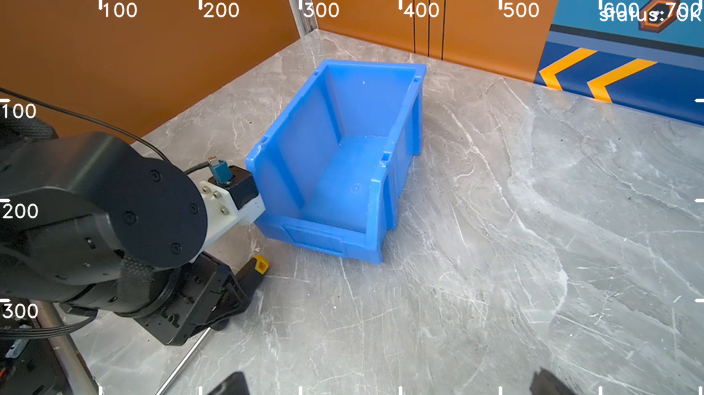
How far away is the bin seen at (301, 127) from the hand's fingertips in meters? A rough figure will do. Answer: 0.34 m
